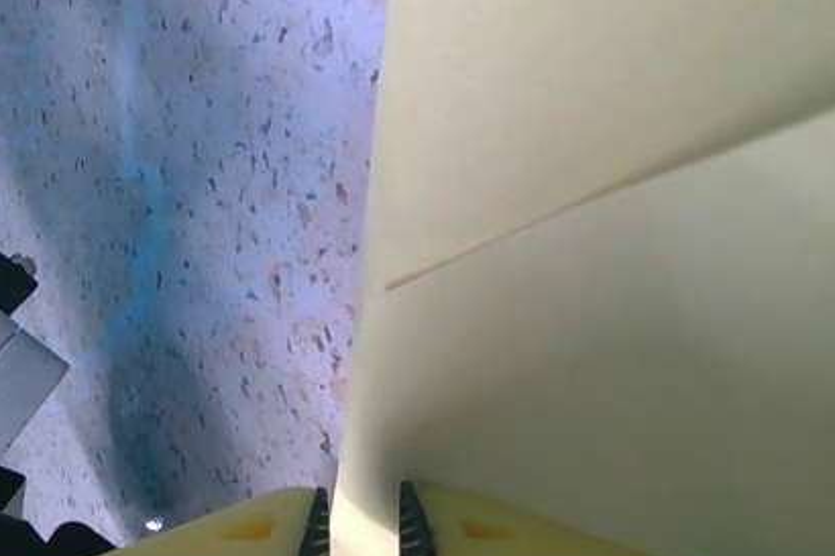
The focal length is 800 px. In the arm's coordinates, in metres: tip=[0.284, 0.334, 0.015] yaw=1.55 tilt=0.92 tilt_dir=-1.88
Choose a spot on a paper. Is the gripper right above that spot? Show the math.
Paper: at (679, 245)
Going straight down, the gripper lands at: (402, 510)
Gap right in the picture ≈ 0.032 m
Gap up in the picture ≈ 0.039 m
Picture right, in the arm's axes = (cos(yaw), sin(yaw)) = (cos(1.55), sin(1.55)) = (0.021, 1.000)
Picture up, in the arm's axes = (-sin(yaw), cos(yaw)) = (-1.000, 0.021)
Move = gap right × picture right + gap up × picture up = 0.032 × (0.021, 1.000) + 0.039 × (-1.000, 0.021) = (-0.038, 0.033) m
Goal = tip + move = (0.284, 0.334) + (-0.038, 0.033) = (0.246, 0.367) m
Length of the move = √((-0.038)² + 0.033²) = 0.050 m
Lined up (within 0.02 m)? 0.050 ≥ 0.02, so no
